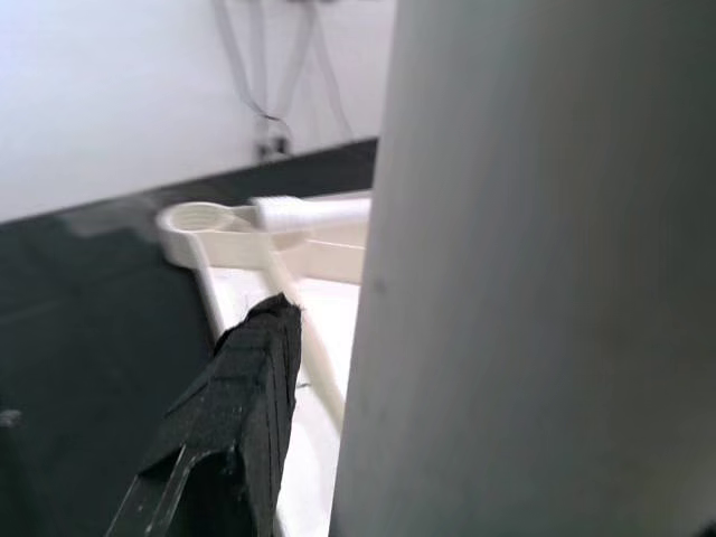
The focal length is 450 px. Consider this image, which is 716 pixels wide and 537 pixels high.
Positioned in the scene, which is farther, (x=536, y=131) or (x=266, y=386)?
(x=266, y=386)

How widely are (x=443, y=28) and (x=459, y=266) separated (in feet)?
0.08

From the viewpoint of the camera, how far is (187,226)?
0.38 m

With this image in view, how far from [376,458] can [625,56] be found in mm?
63

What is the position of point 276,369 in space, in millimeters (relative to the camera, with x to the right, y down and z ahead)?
(-13, 18, 75)

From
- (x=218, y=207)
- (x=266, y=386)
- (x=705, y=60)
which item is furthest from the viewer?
(x=218, y=207)

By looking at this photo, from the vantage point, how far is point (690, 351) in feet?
0.17

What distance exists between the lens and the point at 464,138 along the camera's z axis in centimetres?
4.8

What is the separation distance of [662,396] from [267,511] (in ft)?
0.19

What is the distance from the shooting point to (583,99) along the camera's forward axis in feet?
0.14

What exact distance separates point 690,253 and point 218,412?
0.200 ft

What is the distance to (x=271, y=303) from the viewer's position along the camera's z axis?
111 millimetres

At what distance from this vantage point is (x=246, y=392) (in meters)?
0.07

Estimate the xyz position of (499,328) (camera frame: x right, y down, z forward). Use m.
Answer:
(0.017, 0.008, 0.053)

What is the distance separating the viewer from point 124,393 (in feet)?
0.86

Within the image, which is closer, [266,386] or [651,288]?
[651,288]

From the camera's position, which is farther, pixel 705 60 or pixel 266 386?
pixel 266 386

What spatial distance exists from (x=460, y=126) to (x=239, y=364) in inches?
1.97

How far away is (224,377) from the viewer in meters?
0.07

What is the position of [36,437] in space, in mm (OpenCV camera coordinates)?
(-165, 90, 232)

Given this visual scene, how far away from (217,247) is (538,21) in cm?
34.3

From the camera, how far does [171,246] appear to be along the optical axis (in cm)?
38.0

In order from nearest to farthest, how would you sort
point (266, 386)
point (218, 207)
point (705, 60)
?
point (705, 60), point (266, 386), point (218, 207)
